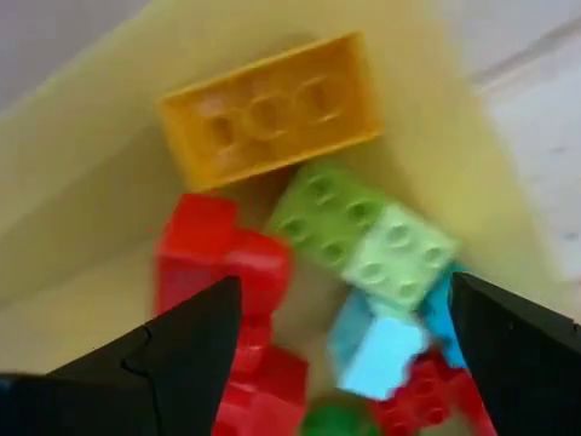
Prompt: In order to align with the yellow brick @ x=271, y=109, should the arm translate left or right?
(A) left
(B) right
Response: A

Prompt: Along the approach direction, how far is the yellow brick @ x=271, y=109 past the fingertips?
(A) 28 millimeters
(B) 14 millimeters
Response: A

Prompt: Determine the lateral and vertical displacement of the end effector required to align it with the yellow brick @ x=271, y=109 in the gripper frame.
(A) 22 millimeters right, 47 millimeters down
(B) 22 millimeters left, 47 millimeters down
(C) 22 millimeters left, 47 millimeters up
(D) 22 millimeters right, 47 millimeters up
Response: C

